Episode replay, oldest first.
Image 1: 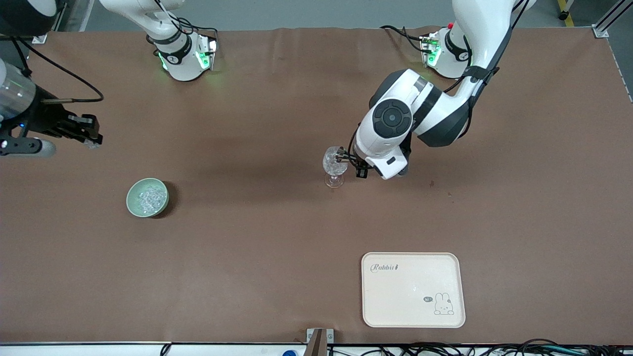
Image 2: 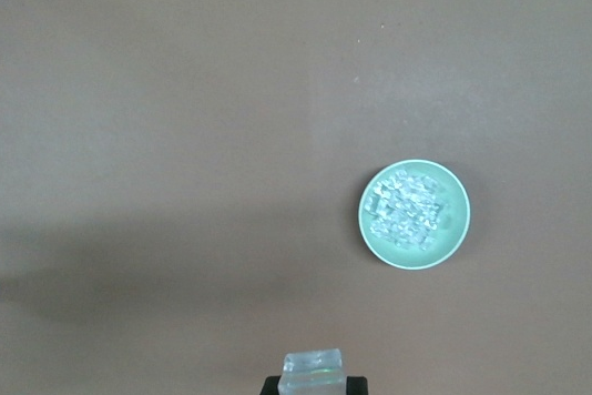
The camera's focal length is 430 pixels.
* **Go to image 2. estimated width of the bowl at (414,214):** 14 cm.
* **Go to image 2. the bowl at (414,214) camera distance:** 55 cm.
